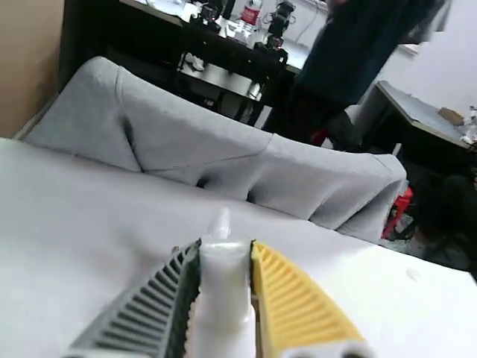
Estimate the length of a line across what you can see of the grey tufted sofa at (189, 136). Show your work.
Real size ≈ 49.2 cm
Edges: (58, 98), (396, 196)
Size in pixels = √((396 - 58)² + (196 - 98)²) = 352 px
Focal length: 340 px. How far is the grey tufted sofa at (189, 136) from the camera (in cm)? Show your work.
Distance = focal length × real size / size in pixels = 340 × 49.2 / 352 = 47.5 cm
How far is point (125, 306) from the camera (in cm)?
8.8
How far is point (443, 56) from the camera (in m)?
2.166
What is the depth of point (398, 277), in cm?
55.9
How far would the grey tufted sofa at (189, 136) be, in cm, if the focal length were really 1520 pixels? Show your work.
Distance = focal length × real size / size in pixels = 1520 × 49.2 / 352 = 212.5 cm
